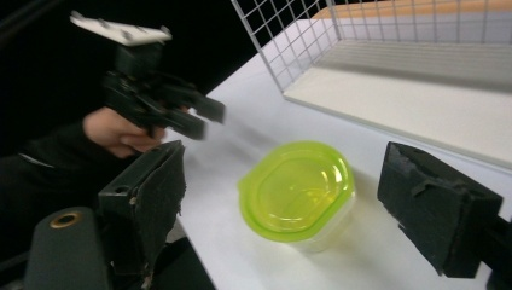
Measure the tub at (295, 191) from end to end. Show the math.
Actual size: about 9.7 cm
Edge pixels: (265, 237), (328, 146)
Apparent size = sqrt((328 - 265)^2 + (237 - 146)^2) = 111 px
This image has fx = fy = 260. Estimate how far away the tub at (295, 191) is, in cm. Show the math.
Depth = focal length * actual size / apparent size = 260 * 9.7 / 111 = 22.7 cm
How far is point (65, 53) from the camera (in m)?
0.940
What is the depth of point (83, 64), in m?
0.975
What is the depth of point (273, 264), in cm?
26.0
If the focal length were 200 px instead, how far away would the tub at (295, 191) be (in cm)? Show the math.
Depth = focal length * actual size / apparent size = 200 * 9.7 / 111 = 17.5 cm
